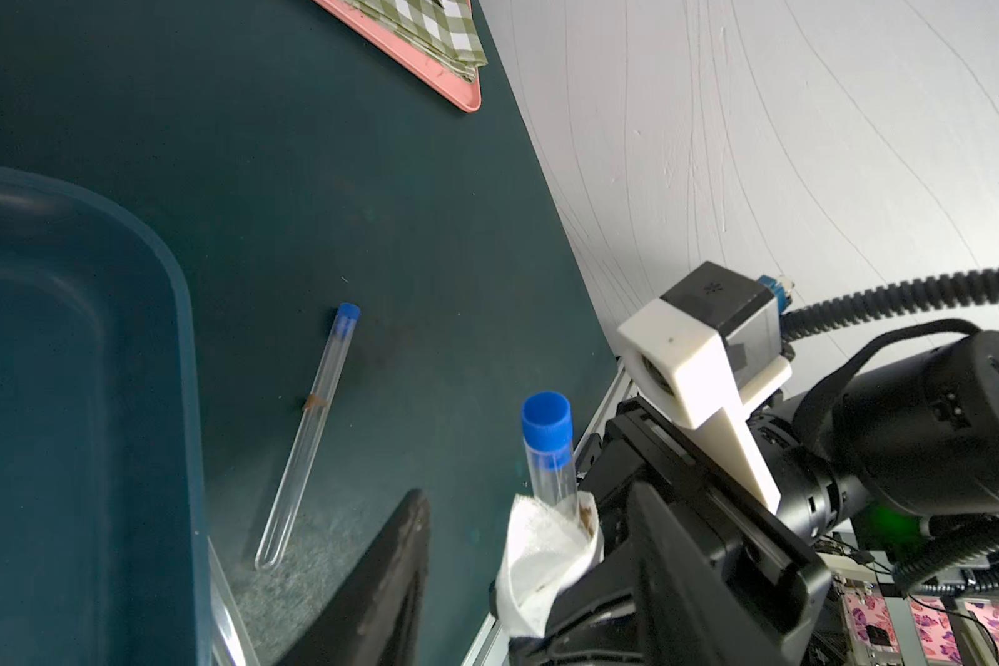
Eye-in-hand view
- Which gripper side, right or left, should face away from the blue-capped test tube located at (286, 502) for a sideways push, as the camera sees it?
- right
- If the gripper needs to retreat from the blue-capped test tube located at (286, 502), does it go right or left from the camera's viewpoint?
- right
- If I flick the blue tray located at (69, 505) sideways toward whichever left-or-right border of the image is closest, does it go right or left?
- left
